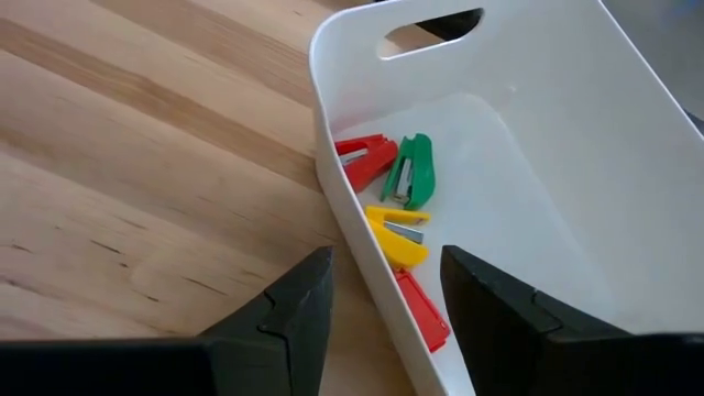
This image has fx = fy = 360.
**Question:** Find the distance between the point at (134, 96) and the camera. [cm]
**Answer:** 17.5 centimetres

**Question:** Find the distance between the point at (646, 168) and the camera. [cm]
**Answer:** 16.5 centimetres

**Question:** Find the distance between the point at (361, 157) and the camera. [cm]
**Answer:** 18.3 centimetres

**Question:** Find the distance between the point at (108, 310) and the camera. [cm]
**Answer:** 14.8 centimetres

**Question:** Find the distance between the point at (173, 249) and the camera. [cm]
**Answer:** 16.2 centimetres

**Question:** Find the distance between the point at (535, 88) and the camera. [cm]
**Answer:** 20.0 centimetres

